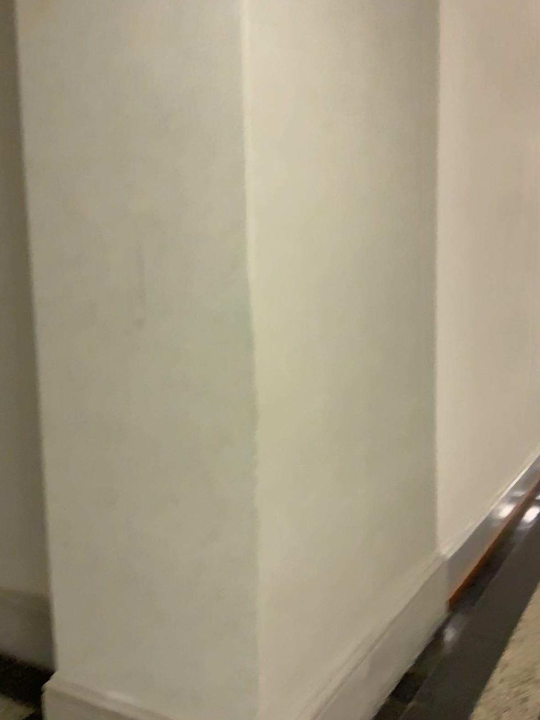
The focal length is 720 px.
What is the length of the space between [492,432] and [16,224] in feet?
9.21

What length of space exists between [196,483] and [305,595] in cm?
50

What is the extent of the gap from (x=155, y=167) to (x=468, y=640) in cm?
229

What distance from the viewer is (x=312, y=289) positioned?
1.96 meters

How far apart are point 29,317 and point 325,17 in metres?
1.60

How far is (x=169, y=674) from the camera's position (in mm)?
2043

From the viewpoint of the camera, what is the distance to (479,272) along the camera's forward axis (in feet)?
11.1

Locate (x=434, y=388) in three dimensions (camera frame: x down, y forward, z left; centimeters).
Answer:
(13, 326, -74)

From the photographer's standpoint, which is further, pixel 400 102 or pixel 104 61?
pixel 400 102

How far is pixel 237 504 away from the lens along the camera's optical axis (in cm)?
186

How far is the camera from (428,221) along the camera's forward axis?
2.85 meters

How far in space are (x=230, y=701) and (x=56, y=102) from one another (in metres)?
1.70

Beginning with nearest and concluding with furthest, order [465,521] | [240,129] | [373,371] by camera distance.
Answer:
1. [240,129]
2. [373,371]
3. [465,521]

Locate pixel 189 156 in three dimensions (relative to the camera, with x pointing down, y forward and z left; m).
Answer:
(-0.51, 1.81, 0.20)

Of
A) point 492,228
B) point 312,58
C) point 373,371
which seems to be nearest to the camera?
point 312,58

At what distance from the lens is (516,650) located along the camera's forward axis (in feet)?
9.36

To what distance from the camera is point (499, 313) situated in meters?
4.40

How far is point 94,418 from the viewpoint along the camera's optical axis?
2071mm

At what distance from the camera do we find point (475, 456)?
141 inches

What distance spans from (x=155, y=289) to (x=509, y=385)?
3.13 meters

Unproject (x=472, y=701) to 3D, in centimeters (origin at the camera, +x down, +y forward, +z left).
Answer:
(118, 250, -70)

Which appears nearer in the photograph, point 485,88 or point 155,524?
point 155,524

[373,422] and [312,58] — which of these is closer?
[312,58]
